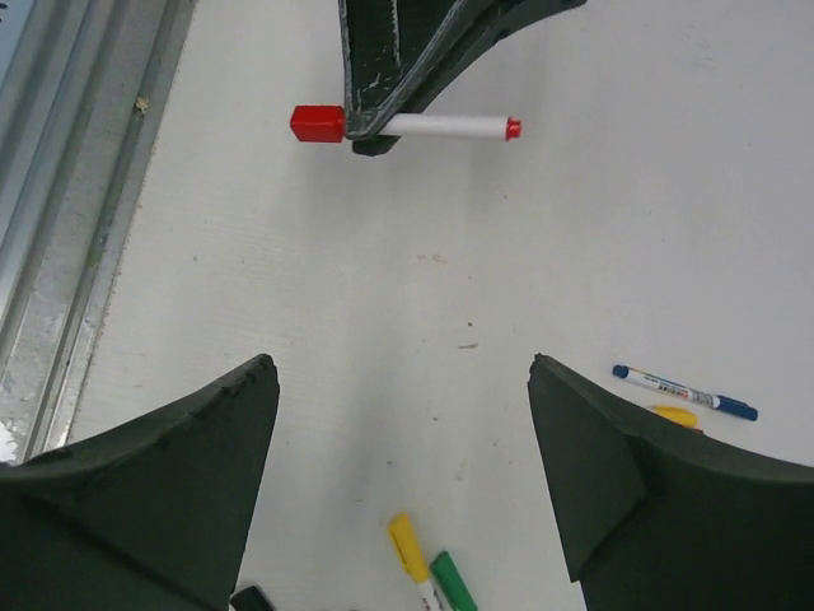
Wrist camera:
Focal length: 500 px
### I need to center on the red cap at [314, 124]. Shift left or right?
Left.

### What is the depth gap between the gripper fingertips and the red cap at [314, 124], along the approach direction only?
12.4cm.

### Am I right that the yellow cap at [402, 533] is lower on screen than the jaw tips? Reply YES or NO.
YES.

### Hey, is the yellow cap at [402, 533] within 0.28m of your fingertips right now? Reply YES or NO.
YES.

